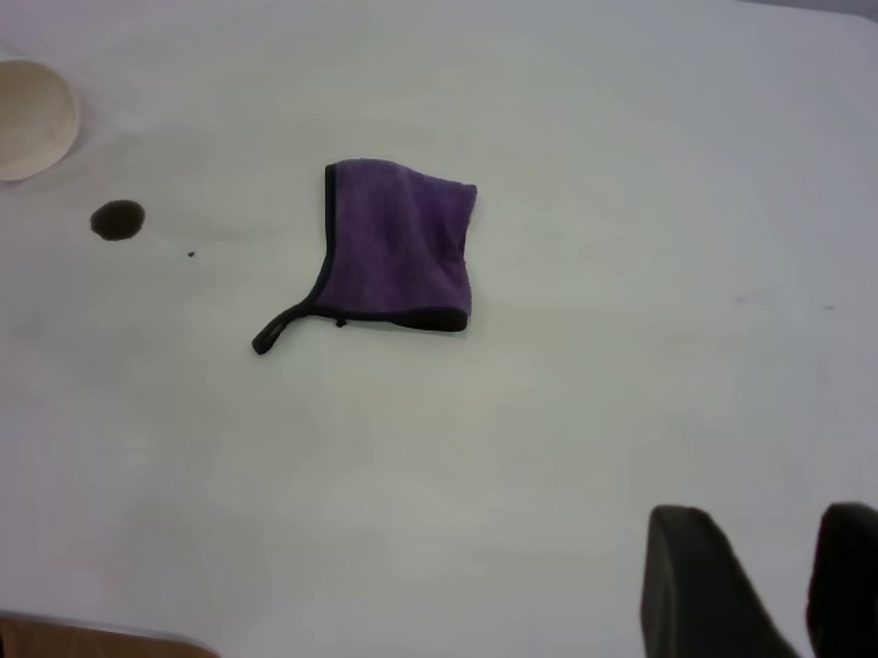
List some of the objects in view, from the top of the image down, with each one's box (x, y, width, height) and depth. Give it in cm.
- white cup: [0, 52, 80, 129]; 62.9 cm
- purple cloth: [252, 159, 225, 195]; 57.4 cm

